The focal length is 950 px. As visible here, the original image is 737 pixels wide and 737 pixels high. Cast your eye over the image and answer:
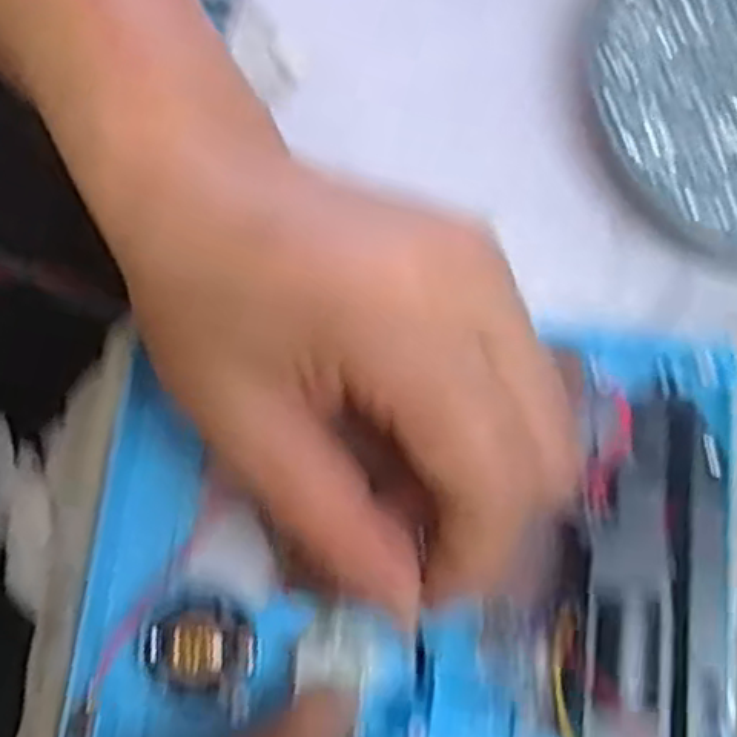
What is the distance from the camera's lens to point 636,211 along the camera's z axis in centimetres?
30.1

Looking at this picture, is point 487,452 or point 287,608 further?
point 287,608

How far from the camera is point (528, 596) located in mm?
248

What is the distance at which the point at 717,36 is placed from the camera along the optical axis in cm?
30.1

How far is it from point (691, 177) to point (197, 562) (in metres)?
0.19

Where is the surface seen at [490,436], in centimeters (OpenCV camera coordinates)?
(2.4, 1.3, 18.2)

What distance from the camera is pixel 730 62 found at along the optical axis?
29.8 cm

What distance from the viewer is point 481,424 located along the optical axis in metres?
0.18

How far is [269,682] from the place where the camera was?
0.24 meters

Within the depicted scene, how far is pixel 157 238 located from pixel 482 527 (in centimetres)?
9.8

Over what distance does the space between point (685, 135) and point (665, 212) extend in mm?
27

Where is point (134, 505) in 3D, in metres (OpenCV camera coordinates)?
(-0.063, 0.037, 0.263)

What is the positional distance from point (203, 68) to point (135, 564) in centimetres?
13.2

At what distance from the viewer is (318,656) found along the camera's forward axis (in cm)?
24.0

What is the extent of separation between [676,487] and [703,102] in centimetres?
13.7

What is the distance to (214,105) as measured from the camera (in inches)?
9.36

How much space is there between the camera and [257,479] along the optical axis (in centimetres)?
20.8

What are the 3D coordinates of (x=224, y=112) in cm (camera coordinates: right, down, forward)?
(-3.5, -6.4, 23.7)

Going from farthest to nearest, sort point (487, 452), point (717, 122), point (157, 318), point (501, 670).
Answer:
1. point (717, 122)
2. point (501, 670)
3. point (157, 318)
4. point (487, 452)

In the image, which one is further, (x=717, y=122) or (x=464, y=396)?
(x=717, y=122)

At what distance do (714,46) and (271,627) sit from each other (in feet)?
0.74

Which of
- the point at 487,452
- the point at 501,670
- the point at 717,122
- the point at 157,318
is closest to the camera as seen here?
the point at 487,452

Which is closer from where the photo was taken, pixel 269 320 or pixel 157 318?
pixel 269 320
